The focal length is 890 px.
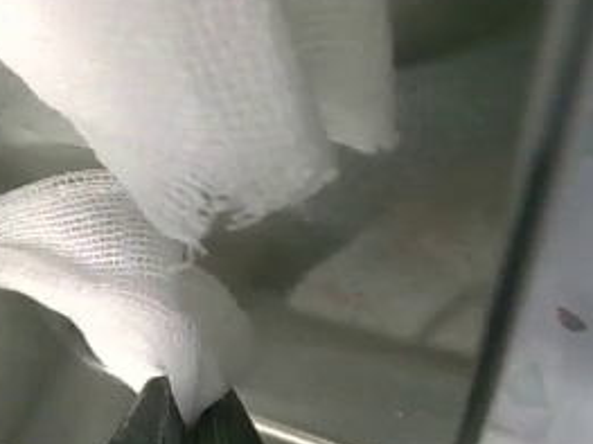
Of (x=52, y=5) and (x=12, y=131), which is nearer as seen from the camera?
(x=52, y=5)

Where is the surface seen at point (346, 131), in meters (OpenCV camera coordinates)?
(0.004, -0.008, 0.082)

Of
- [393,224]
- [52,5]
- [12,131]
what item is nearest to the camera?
[52,5]

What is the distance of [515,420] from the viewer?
0.14 metres

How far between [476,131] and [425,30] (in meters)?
0.01

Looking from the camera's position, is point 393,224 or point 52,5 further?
point 393,224

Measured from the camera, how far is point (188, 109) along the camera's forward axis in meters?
0.07

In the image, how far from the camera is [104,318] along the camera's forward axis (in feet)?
0.39

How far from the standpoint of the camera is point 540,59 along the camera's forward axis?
75mm

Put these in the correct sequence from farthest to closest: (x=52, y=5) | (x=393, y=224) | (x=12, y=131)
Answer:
(x=12, y=131)
(x=393, y=224)
(x=52, y=5)

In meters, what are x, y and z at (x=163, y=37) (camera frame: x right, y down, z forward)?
(-0.010, -0.014, 0.069)

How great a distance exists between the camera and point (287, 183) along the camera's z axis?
80 mm

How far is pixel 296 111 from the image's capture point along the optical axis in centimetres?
7.2

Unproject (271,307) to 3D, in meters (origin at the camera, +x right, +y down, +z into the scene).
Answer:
(-0.004, 0.013, 0.134)

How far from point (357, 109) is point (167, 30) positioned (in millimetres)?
19

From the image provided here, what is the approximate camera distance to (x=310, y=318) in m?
0.13

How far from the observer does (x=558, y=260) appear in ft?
0.32

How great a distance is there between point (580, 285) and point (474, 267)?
11 millimetres

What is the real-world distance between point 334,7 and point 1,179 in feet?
0.27

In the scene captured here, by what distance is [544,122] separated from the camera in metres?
0.08

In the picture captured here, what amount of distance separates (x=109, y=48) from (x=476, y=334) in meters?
0.07

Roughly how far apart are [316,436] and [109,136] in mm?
115

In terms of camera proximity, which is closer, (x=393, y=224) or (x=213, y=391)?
(x=393, y=224)
